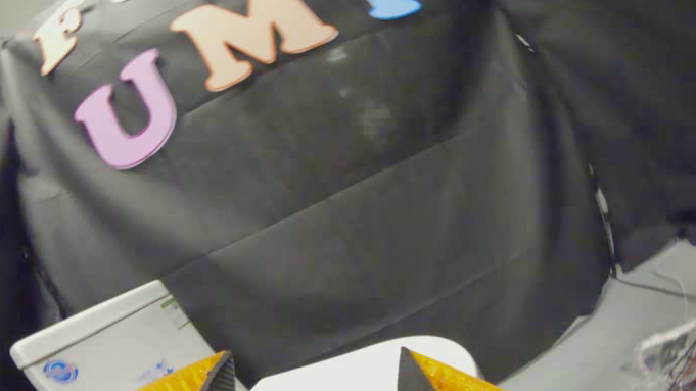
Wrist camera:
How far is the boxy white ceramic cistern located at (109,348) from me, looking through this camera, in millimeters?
361 mm
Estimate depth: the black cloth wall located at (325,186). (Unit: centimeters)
76.9 cm
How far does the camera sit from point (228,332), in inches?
28.1 in
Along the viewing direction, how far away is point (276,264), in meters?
0.740 m
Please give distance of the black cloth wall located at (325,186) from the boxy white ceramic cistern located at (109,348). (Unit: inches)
23.0 in
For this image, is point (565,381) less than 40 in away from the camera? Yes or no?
Yes
